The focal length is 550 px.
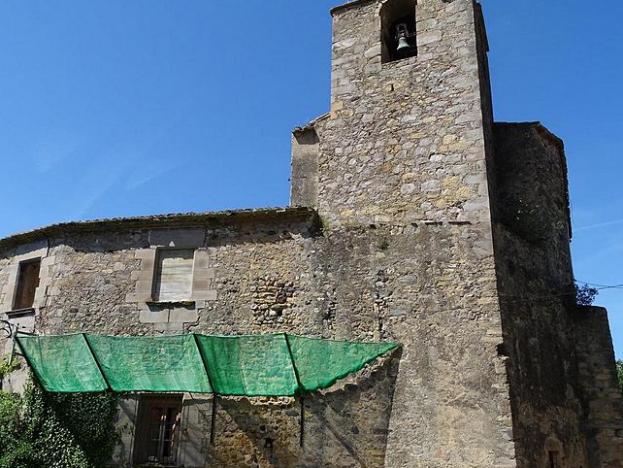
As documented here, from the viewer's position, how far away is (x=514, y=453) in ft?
26.3

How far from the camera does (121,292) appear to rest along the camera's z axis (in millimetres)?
11034

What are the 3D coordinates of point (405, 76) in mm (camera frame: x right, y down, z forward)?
(1890, -3183, 11186)

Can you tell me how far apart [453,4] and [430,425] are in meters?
8.17

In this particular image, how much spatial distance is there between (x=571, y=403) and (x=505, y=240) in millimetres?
3307

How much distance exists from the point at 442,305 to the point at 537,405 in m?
2.23

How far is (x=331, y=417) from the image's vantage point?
9.09m

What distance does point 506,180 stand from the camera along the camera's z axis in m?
11.4

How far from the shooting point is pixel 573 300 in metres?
11.1

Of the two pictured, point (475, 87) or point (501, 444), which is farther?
point (475, 87)

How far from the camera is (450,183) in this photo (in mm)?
9978

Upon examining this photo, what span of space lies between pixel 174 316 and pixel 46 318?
115 inches

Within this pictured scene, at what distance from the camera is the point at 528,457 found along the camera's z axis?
8334 millimetres

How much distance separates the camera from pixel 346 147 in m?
11.1

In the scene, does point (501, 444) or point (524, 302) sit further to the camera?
point (524, 302)

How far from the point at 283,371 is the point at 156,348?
2.20 metres

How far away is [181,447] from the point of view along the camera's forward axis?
9602 mm

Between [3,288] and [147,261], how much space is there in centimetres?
401

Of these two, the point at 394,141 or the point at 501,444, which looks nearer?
the point at 501,444

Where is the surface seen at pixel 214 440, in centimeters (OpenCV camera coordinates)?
(-168, 358, 950)

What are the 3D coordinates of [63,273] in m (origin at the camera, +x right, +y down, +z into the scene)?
(-5.25, 0.83, 11.57)
